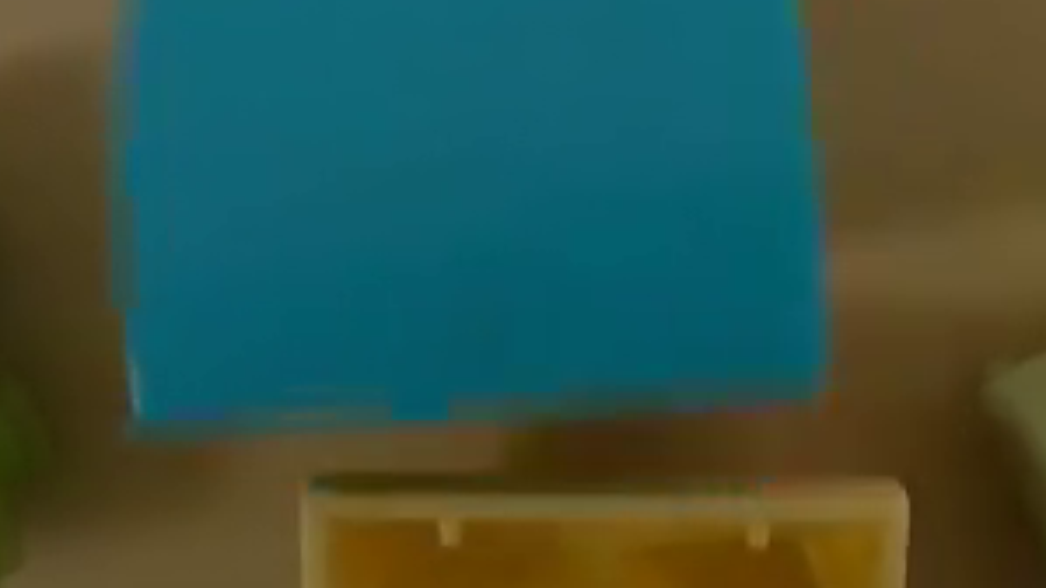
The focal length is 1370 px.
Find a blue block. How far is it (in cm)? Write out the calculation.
Position in the image: (470, 159)
Edge pixels: (118, 95), (802, 49)
Apparent span = sqrt((802 - 118)^2 + (95 - 49)^2) = 686 px
True span: about 3.4 cm
Depth = focal length * true span / apparent span = 1370 * 3.4 / 686 = 6.8 cm
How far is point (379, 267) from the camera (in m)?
0.066
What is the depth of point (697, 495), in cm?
7.7
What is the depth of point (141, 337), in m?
0.066
